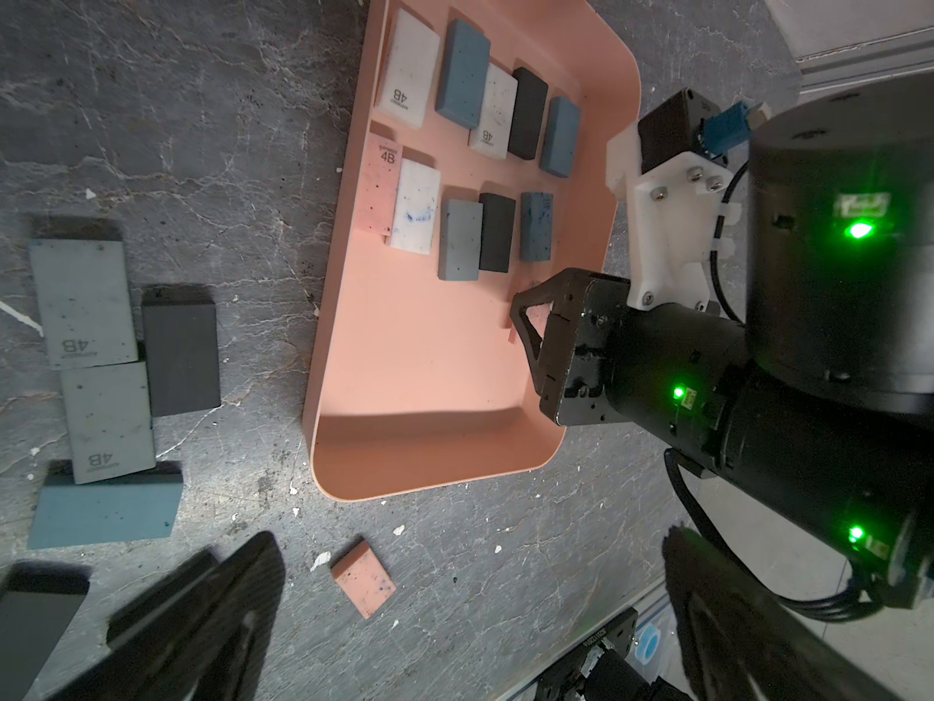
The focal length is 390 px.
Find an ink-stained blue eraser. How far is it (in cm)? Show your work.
Pixel: (466, 45)
Edge pixels: (441, 70), (486, 77)
Span in pixels = √((486 - 441)² + (77 - 70)²) = 46 px
True span ≈ 2.6 cm
Depth = focal length · true span / span in pixels = 390 · 2.6 / 46 = 22.0 cm
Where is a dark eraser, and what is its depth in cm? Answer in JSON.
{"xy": [532, 86], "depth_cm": 24.2}
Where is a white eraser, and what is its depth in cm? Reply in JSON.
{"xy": [420, 181], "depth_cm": 20.9}
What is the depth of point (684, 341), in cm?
15.3
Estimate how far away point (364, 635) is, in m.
0.265
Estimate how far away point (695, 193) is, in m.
0.173
